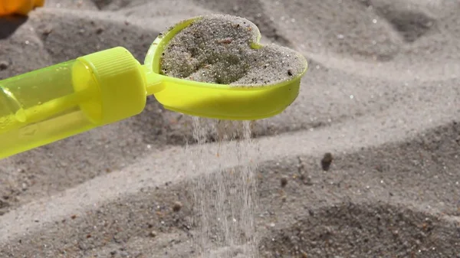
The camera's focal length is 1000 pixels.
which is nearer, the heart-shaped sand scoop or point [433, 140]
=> the heart-shaped sand scoop
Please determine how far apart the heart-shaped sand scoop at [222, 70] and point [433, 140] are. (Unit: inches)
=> 8 in
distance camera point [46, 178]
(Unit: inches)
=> 25 in
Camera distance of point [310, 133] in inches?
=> 26 in
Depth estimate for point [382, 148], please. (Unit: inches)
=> 25 in
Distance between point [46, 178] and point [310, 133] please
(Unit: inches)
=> 7 in
